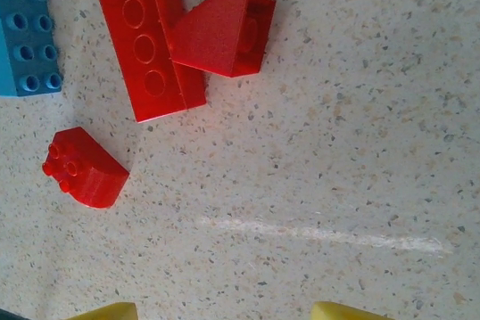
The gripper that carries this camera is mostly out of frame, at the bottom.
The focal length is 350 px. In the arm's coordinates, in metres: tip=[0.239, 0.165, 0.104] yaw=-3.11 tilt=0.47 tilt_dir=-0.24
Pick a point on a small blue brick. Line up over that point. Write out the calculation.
Small blue brick: at (12, 7)
Where the gripper would land: (307, 201)
Offset right in the image ≈ -0.159 m
Offset up in the image ≈ 0.097 m
Image right, in the arm's axes = (cos(yaw), sin(yaw)) = (cos(-3.11), sin(-3.11)) = (-1.000, -0.032)
Image up, in the arm's axes = (-sin(yaw), cos(yaw)) = (0.032, -1.000)
Move = offset right · image right + offset up · image up = -0.159 · (-1.000, -0.032) + 0.097 · (0.032, -1.000) = (0.162, -0.092) m
New position = tip + move = (0.239, 0.165) + (0.162, -0.092) = (0.401, 0.073) m
Length of the move = √(0.162² + (-0.092)²) = 0.186 m
Lined up before moving (within 0.02 m)? 0.186 ≥ 0.02, so no
